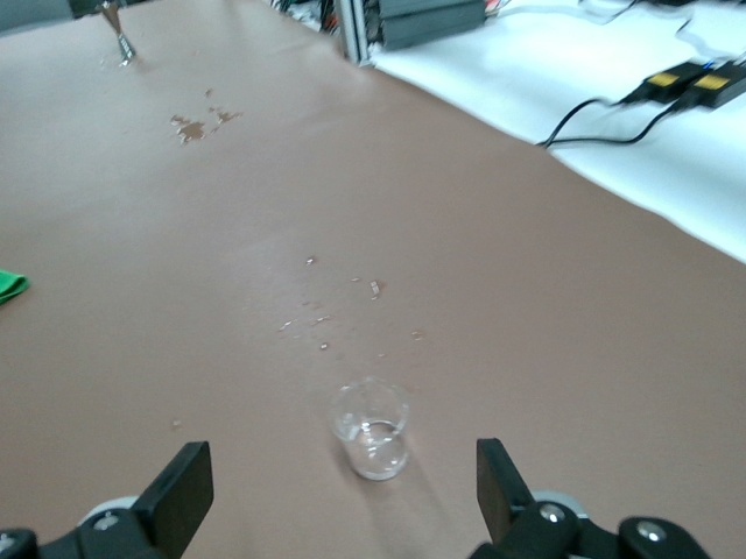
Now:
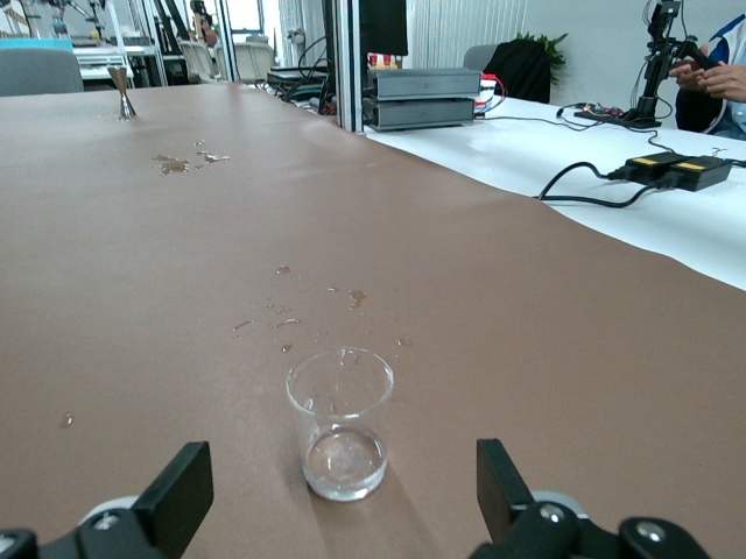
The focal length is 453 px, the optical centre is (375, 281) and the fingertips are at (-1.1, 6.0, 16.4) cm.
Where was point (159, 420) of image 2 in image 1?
[236, 421]
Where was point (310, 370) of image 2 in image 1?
[345, 367]
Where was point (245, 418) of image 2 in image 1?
[301, 416]
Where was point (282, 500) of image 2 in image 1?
[333, 483]
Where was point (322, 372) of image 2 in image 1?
[355, 368]
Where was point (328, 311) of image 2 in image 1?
[354, 305]
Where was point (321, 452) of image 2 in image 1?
[358, 448]
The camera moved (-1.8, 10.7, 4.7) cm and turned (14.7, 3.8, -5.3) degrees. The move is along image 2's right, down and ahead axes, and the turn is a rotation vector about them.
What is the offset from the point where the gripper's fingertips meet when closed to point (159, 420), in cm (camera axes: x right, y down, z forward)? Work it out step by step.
Match in image 1: (236, 421)
Lens distortion: small
With the camera's turn undone = (236, 421) rotated by (-14.7, -3.8, 5.3) degrees = (163, 550)
Disparity in y = 550 - 420 = 130 px
Pixels from centre = 550 - 281 = 269 px
Depth = (focal length × move down - pixels from centre × move ahead) / disparity = (453 × 10.7 - 269 × 4.7) / 130 = (4847.1 - 1264.3) / 130 = 3582.8 / 130 = 27.6 cm
Right of the camera ≈ -13.3 cm
Down from the camera ≈ 8.6 cm
From the fingertips = (right, down, depth) - fingertips = (-13.3, 8.6, 27.6) - (-1.1, 6.0, 16.4) = (-12.2, 2.6, 11.2) cm
Between the fingers? no
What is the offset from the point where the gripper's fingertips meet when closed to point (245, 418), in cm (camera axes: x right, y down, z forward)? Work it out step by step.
Match in image 1: (301, 416)
Lens distortion: small
With the camera's turn undone = (301, 416) rotated by (-14.7, -3.8, 5.3) degrees = (239, 549)
Disparity in y = 549 - 418 = 131 px
Pixels from centre = 549 - 281 = 268 px
Depth = (focal length × move down - pixels from centre × move ahead) / disparity = (453 × 10.7 - 268 × 4.7) / 131 = (4847.1 - 1259.6) / 131 = 3587.5 / 131 = 27.4 cm
Right of the camera = (x - centre x) × depth / focal length = (245 - 375) × 27.4 / 453 = -7.9 cm
Down from the camera = (y - centre y) × depth / focal length = (418 - 281) × 27.4 / 453 = 8.3 cm
From the fingertips = (right, down, depth) - fingertips = (-7.9, 8.3, 27.4) - (-1.1, 6.0, 16.4) = (-6.8, 2.3, 11.0) cm
Between the fingers? no
